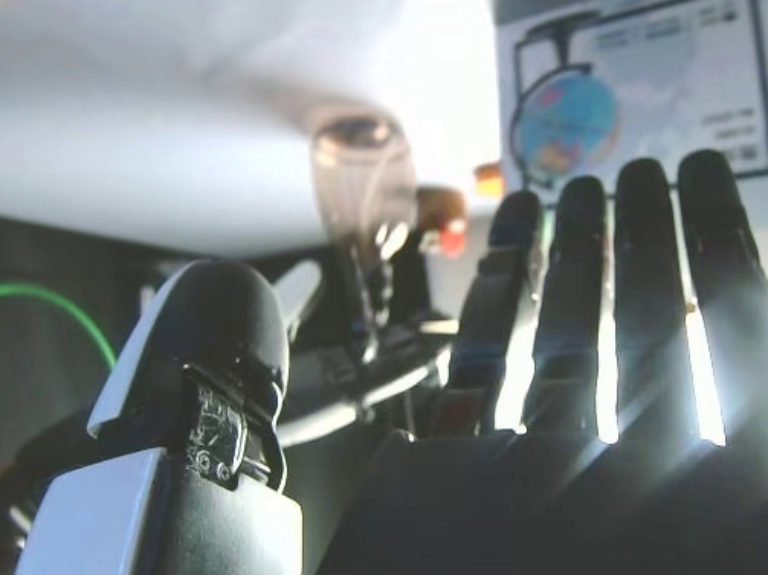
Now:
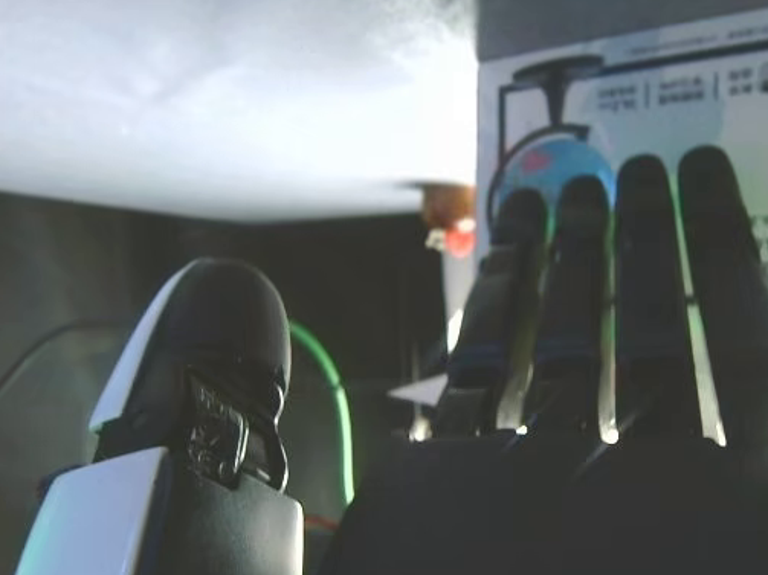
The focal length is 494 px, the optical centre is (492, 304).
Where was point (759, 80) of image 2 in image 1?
[721, 13]
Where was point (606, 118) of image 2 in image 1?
[605, 55]
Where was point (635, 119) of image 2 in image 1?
[629, 53]
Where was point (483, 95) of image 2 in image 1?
[500, 51]
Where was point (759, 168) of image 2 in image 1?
[729, 76]
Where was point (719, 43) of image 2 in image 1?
out of view
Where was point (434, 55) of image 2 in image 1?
[460, 21]
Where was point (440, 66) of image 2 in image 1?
[463, 34]
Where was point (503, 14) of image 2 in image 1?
out of view
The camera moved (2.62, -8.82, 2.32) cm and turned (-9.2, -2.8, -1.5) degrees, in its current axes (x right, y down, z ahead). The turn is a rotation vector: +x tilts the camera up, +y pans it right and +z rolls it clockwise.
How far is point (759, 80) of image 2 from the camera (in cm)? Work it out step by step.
Same point in image 1: (721, 13)
Lens distortion: small
Corrected for the turn = (721, 13) rotated by (9.2, 2.8, 1.5) degrees = (791, -109)
Disparity in y = -109 - 80 = -189 px
Pixels from centre = -109 - 304 = -413 px
Depth = (focal length × move down - pixels from centre × move ahead) / disparity = (494 × (-8.82) - (-413) × 2.32) / (-189) = (-4357.08 - (-958.16)) / (-189) = -3398.92 / (-189) = 18.0 cm
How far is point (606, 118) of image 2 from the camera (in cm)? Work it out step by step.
Same point in image 1: (605, 55)
Lens distortion: small
Corrected for the turn = (605, 55) rotated by (9.2, 2.8, 1.5) degrees = (652, -55)
Disparity in y = -55 - 118 = -173 px
Pixels from centre = -55 - 304 = -359 px
Depth = (focal length × move down - pixels from centre × move ahead) / disparity = (494 × (-8.82) - (-359) × 2.32) / (-173) = (-4357.08 - (-832.88)) / (-173) = -3524.2 / (-173) = 20.4 cm
